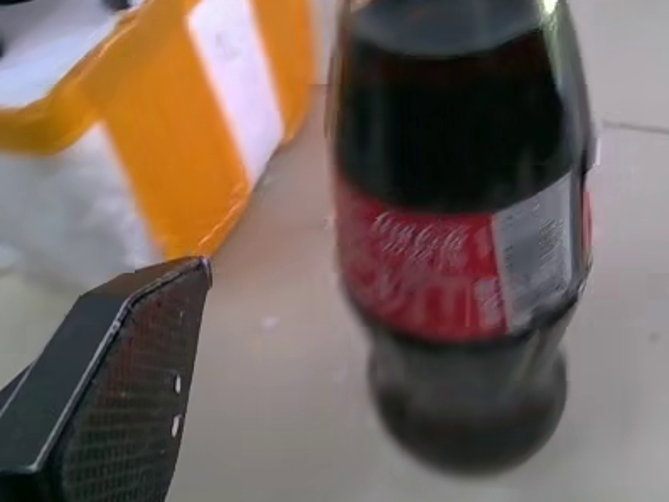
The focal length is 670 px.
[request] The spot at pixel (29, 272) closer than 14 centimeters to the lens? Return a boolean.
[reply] False
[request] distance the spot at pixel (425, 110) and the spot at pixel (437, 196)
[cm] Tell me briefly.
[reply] About 1.6 centimeters, straight-line.
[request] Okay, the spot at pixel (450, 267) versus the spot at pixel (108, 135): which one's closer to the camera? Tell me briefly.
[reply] The spot at pixel (450, 267).
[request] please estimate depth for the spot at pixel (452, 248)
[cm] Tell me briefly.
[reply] Roughly 12.3 centimeters from the viewpoint.
